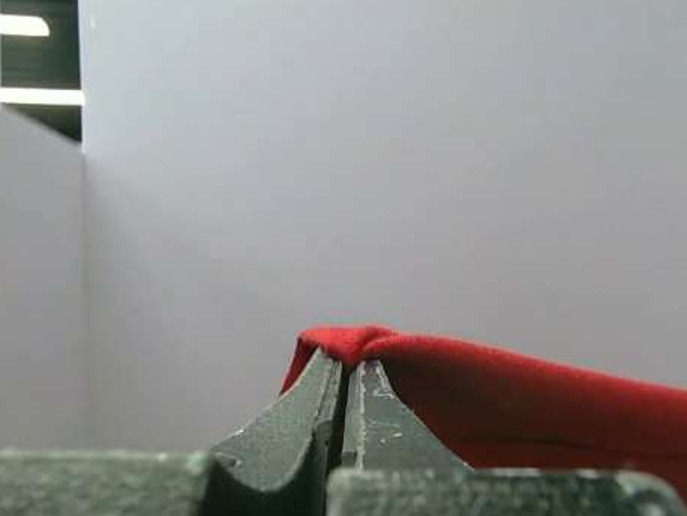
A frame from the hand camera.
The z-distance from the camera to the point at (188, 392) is 638 mm.
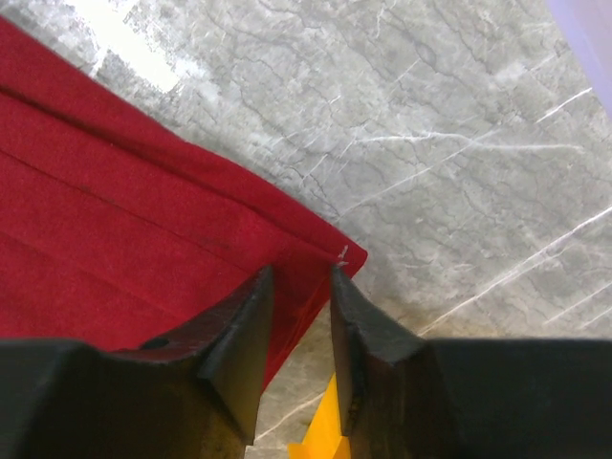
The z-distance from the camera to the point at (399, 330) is 85 mm.
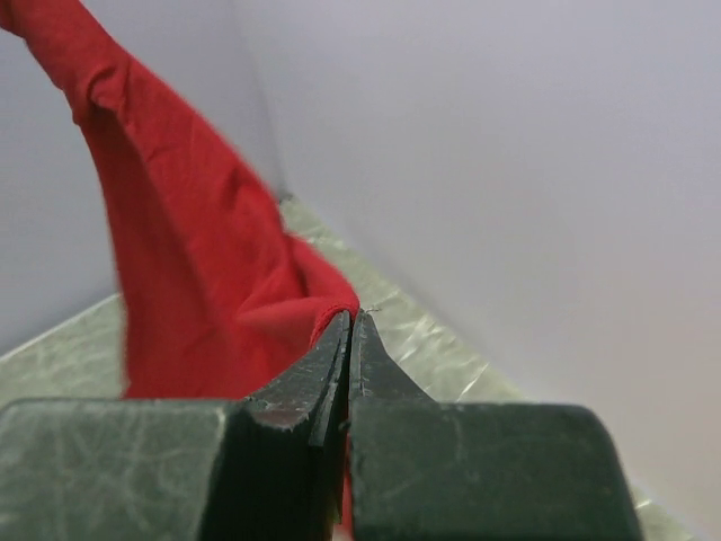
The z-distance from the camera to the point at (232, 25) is 734 mm.
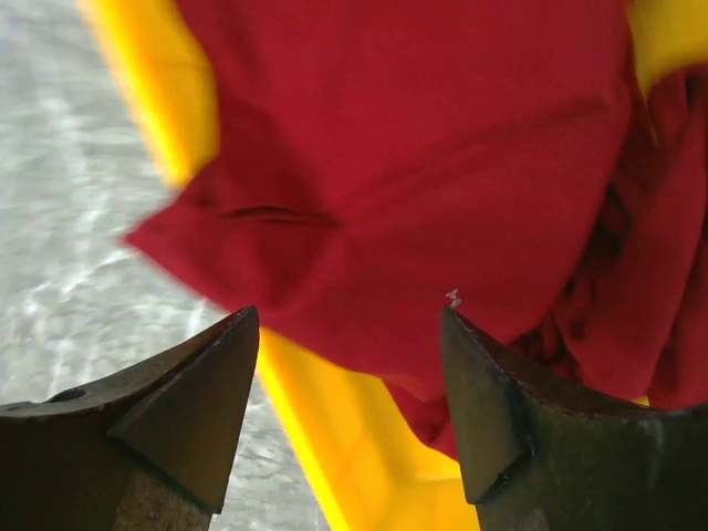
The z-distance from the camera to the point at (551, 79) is 141 mm.
